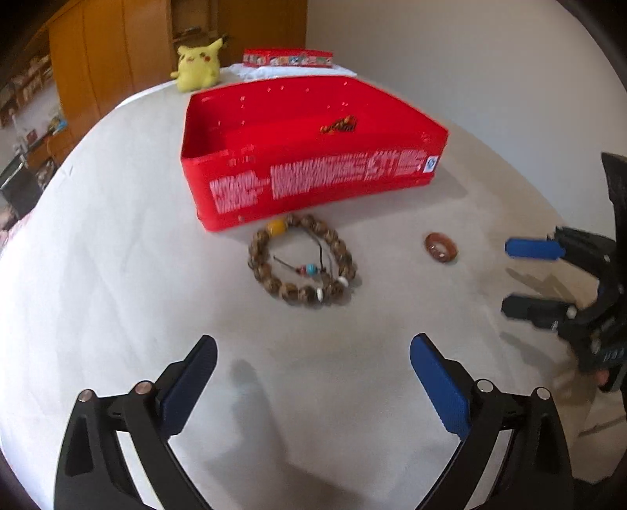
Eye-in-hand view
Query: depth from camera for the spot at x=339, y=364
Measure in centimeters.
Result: 12.8 cm
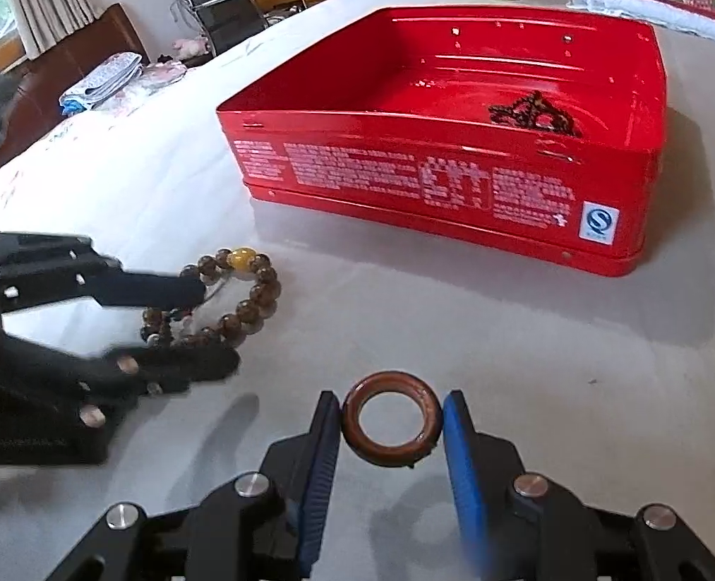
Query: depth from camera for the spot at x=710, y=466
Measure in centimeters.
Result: 10.7 cm
